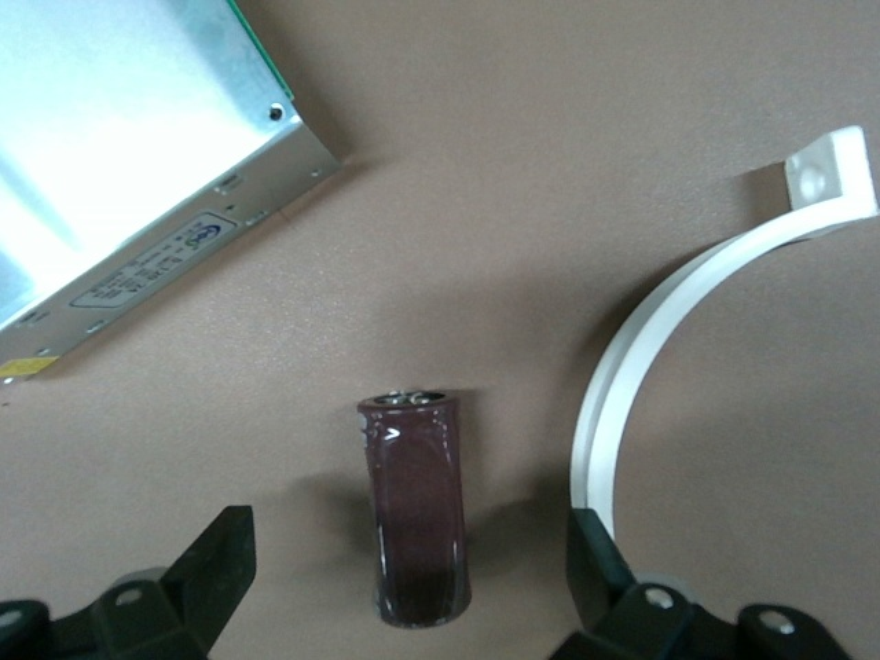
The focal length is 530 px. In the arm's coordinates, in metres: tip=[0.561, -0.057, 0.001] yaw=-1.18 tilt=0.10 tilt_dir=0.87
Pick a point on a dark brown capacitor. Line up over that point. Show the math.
Dark brown capacitor: pixel (415, 516)
Spot straight below the gripper: (410, 537)
Error right in the image ≈ 0.003 m
Error up in the image ≈ 0.012 m
Image right, in the arm's axes = (cos(yaw), sin(yaw)) = (cos(-1.18), sin(-1.18)) = (0.381, -0.925)
Image up, in the arm's axes = (-sin(yaw), cos(yaw)) = (0.925, 0.381)
Move = error right × image right + error up × image up = 0.003 × (0.381, -0.925) + 0.012 × (0.925, 0.381) = (0.012, 0.002) m
New position = tip + move = (0.561, -0.057) + (0.012, 0.002) = (0.573, -0.055) m
Distance to move = √(0.012² + 0.002²) = 0.012 m
Lined up before the move (within 0.02 m)? 0.012 < 0.02, so yes
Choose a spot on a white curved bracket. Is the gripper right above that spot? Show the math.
White curved bracket: pixel (635, 347)
Spot straight below the gripper: (410, 537)
Error right in the image ≈ 0.064 m
Error up in the image ≈ 0.057 m
Image right, in the arm's axes = (cos(yaw), sin(yaw)) = (cos(-1.18), sin(-1.18)) = (0.381, -0.925)
Image up, in the arm's axes = (-sin(yaw), cos(yaw)) = (0.925, 0.381)
Move = error right × image right + error up × image up = 0.064 × (0.381, -0.925) + 0.057 × (0.925, 0.381) = (0.077, -0.037) m
New position = tip + move = (0.561, -0.057) + (0.077, -0.037) = (0.638, -0.094) m
Distance to move = √(0.077² + (-0.037)²) = 0.085 m
Lined up (within 0.02 m)? 0.085 ≥ 0.02, so no
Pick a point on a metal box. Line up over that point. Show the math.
Metal box: pixel (125, 180)
Spot straight below the gripper: (410, 537)
Error right in the image ≈ -0.067 m
Error up in the image ≈ 0.103 m
Image right, in the arm's axes = (cos(yaw), sin(yaw)) = (cos(-1.18), sin(-1.18)) = (0.381, -0.925)
Image up, in the arm's axes = (-sin(yaw), cos(yaw)) = (0.925, 0.381)
Move = error right × image right + error up × image up = -0.067 × (0.381, -0.925) + 0.103 × (0.925, 0.381) = (0.070, 0.101) m
New position = tip + move = (0.561, -0.057) + (0.070, 0.101) = (0.631, 0.044) m
Distance to move = √(0.070² + 0.101²) = 0.123 m
Lined up before the move (within 0.02 m)? 0.123 ≥ 0.02, so no
